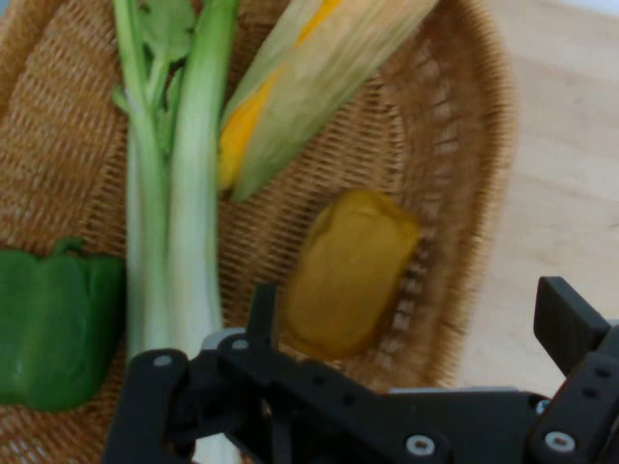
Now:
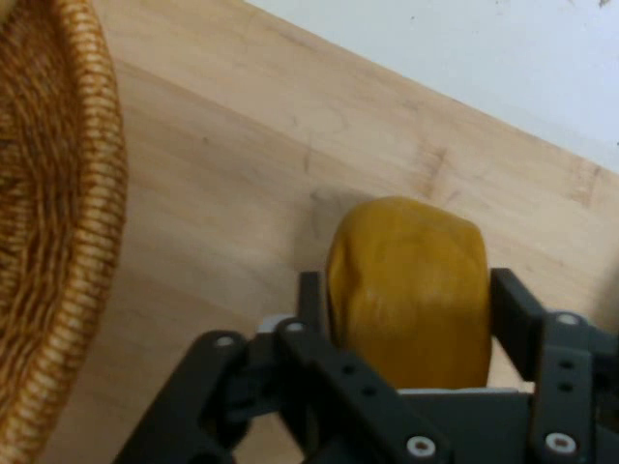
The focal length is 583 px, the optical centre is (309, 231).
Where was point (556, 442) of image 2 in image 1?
on the gripper
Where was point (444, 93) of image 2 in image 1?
out of view
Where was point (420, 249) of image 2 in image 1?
out of view
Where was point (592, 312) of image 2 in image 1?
out of view
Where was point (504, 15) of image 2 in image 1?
out of view
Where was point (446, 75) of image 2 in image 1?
out of view
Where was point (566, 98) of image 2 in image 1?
out of view
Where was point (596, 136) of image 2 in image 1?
out of view
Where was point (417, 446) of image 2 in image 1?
on the gripper
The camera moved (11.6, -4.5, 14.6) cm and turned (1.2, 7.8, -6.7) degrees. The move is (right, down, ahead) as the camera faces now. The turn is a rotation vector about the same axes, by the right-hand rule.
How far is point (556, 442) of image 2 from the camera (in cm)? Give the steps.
Match in image 1: it moves with the camera, so can't triangulate
Depth by eye ≈ 9.4 cm
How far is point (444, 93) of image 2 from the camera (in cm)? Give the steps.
Match in image 1: out of view, so can't triangulate
Depth by eye ≈ 25.3 cm
